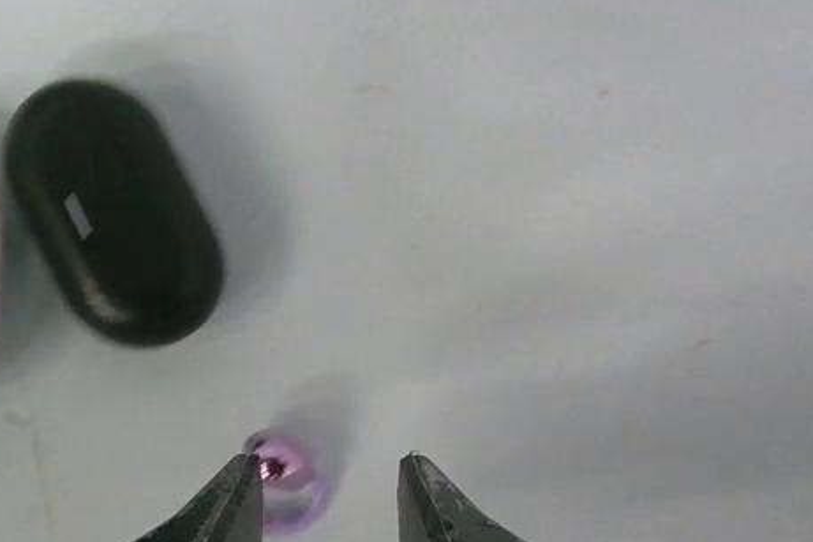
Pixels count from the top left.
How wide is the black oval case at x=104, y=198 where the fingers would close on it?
3.7 centimetres
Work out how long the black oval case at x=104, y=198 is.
6.5 centimetres
